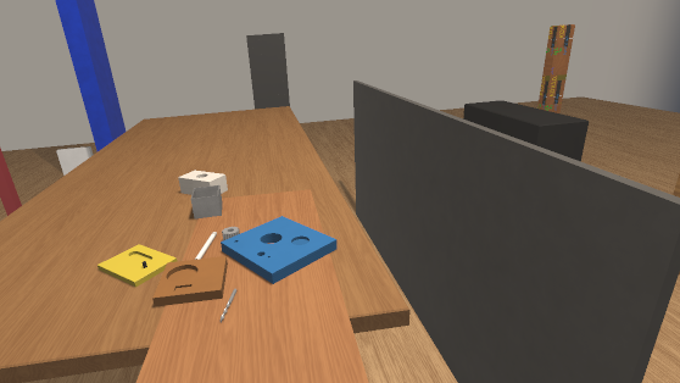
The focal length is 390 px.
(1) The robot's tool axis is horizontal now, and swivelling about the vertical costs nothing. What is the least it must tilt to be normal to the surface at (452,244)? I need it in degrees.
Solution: 0°
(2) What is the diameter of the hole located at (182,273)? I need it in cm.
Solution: 4.6 centimetres
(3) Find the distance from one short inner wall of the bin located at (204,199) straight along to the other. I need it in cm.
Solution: 6.1 centimetres
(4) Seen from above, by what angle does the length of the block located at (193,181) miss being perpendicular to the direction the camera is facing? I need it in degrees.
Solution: 25°
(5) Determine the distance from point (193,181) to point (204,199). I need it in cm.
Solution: 14.6 centimetres
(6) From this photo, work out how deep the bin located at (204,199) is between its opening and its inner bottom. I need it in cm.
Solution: 4.2 centimetres
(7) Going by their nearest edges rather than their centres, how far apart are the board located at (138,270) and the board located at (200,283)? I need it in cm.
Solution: 0.9 centimetres
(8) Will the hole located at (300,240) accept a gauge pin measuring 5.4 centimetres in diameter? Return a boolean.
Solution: False
